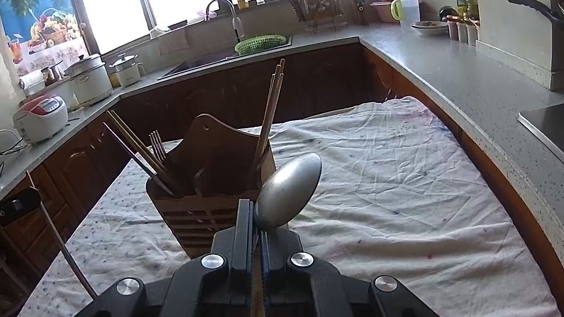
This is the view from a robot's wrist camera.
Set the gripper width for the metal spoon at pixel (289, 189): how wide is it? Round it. 2 cm
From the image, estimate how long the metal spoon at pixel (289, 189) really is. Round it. 4 cm
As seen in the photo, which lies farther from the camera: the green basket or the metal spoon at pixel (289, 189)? The green basket
